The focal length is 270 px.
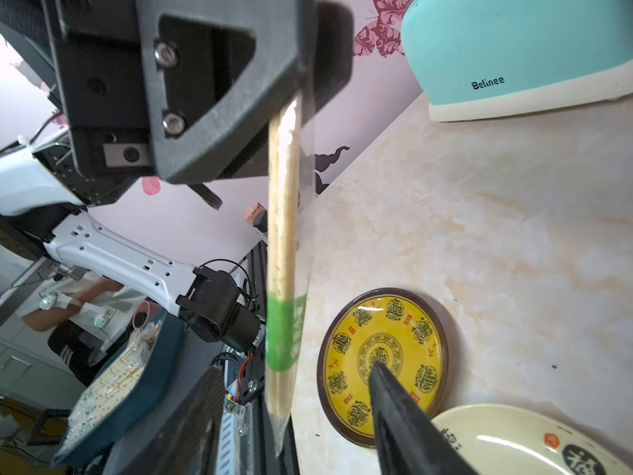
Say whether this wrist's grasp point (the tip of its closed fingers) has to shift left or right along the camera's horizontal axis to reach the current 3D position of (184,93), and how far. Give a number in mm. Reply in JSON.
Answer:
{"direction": "left", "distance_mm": 41}

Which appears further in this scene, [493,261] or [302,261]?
[493,261]

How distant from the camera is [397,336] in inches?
11.91

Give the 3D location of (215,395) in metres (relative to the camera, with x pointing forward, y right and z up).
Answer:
(0.078, -0.030, -0.043)

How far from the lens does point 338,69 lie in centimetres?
6.5

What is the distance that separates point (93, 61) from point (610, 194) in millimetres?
381

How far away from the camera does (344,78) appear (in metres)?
0.067

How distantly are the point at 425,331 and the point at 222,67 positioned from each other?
279mm

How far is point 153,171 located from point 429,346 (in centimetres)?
27.3

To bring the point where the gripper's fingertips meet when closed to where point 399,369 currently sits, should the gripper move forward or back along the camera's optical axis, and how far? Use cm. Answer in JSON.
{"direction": "forward", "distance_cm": 18.3}

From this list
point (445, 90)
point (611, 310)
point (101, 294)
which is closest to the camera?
point (611, 310)

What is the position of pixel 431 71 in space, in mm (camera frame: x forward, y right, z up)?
(424, 177, 242)

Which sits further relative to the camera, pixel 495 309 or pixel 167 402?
pixel 167 402

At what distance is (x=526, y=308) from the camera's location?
246mm

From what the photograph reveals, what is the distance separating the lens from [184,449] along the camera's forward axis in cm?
6.0

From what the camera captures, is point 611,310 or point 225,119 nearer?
point 225,119

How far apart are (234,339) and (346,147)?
51.0 centimetres

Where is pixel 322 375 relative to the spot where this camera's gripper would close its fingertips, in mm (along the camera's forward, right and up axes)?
(225, 13, -104)

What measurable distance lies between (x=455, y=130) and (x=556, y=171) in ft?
0.629

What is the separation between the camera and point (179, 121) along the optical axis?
92 mm

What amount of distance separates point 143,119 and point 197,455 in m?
0.110

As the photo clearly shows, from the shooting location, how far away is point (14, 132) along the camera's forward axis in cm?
49.9

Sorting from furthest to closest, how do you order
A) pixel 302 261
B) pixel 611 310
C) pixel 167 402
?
pixel 167 402 → pixel 611 310 → pixel 302 261

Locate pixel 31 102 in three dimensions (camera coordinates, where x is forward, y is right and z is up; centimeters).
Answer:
(48.9, -58.5, 25.8)

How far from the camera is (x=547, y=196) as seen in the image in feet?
0.959

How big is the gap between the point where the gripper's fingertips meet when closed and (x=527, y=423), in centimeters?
18.8

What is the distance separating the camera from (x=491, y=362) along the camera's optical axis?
239mm
